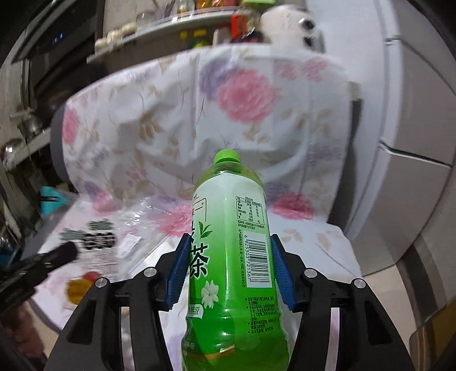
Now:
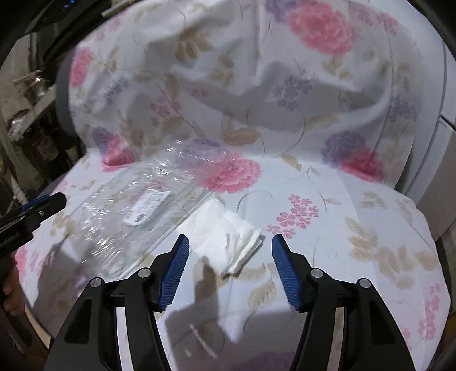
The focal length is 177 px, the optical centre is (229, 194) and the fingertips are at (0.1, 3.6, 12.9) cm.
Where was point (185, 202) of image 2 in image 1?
[150, 243]
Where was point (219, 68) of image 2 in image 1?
[169, 146]
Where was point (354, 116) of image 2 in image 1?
[275, 169]
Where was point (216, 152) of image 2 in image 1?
[174, 205]
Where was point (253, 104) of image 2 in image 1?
[195, 171]
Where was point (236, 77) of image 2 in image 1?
[181, 152]
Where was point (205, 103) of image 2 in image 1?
[163, 170]
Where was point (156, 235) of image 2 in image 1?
[133, 264]
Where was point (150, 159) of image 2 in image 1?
[129, 210]
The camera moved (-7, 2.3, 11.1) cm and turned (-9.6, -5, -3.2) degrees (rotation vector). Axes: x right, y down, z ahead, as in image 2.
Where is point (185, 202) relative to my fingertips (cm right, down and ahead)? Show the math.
In image 1: (150, 243)
Lens distortion: too large to triangulate
Estimated depth: about 19.8 cm
Right of the camera: about -5.1 cm
Down from the camera: about 0.9 cm
Offset = (right, down, depth) - fingertips = (-5.1, 0.9, 19.8) - (0.1, 3.6, 12.9) = (-5.2, -2.7, 6.9) cm
If I closed now, would that point be between the fingertips? no
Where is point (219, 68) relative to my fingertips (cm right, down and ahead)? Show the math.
In image 1: (169, 146)
Lens distortion: too large to triangulate
Estimated depth: about 20.2 cm
Right of the camera: about -1.4 cm
Down from the camera: about -17.6 cm
Offset = (right, down, depth) - fingertips = (-1.4, -17.6, 20.2) - (0.1, 3.6, 12.9) = (-1.5, -21.2, 7.3) cm
If I closed now, would that point be between the fingertips? no
